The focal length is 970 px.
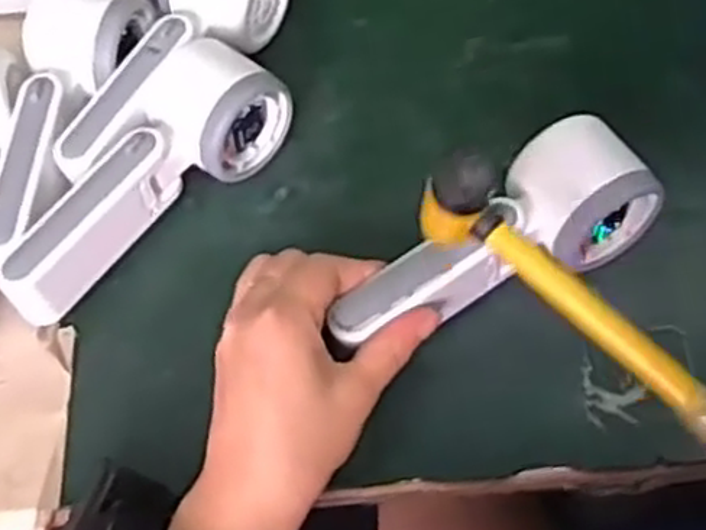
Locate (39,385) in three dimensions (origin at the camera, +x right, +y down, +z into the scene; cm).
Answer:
(-14.6, 5.6, 45.6)

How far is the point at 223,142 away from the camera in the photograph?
0.48 meters

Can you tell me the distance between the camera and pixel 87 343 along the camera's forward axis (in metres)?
0.47

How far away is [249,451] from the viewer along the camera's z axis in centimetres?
38.4

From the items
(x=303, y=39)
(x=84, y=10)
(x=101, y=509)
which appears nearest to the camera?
(x=101, y=509)

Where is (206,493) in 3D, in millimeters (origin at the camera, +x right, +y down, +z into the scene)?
(-59, 92, 391)

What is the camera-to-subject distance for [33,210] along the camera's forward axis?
46.7 centimetres

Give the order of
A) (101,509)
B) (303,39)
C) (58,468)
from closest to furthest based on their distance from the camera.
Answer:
1. (101,509)
2. (58,468)
3. (303,39)

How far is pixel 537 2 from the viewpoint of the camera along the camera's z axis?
22.54 inches

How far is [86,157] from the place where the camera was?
484 millimetres

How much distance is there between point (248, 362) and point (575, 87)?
0.820ft

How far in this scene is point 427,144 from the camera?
1.709 ft

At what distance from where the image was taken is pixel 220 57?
0.50 m

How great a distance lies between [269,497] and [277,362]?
52mm

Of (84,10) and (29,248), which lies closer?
(29,248)

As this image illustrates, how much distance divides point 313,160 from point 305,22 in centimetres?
9.9

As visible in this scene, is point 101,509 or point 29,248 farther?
point 29,248

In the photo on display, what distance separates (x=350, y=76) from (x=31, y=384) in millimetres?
238

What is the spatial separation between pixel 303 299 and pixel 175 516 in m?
0.10

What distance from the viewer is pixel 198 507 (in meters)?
0.39

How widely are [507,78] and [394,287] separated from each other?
162mm

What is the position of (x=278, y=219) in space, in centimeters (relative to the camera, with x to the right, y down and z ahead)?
(-3.9, -2.4, 50.4)

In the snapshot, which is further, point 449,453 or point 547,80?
point 547,80
